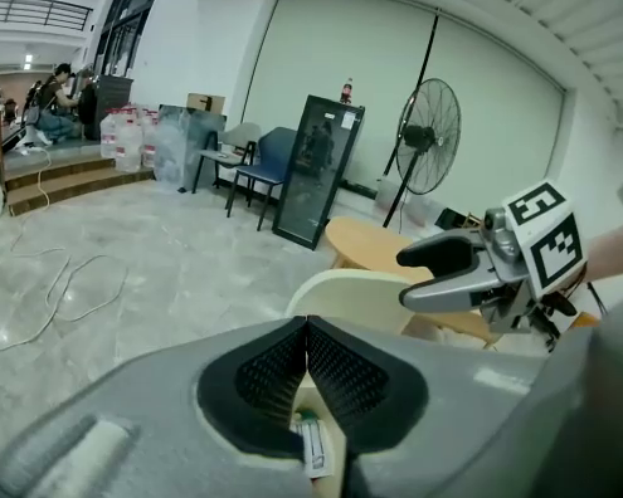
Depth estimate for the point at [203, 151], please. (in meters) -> 1.446 m.
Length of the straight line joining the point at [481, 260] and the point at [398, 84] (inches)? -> 80.8 in.
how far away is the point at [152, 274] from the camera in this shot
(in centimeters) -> 78.6 cm.
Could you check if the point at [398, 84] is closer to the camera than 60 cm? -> No.
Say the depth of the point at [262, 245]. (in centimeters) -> 132.5 cm.
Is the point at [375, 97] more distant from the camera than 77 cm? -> Yes.
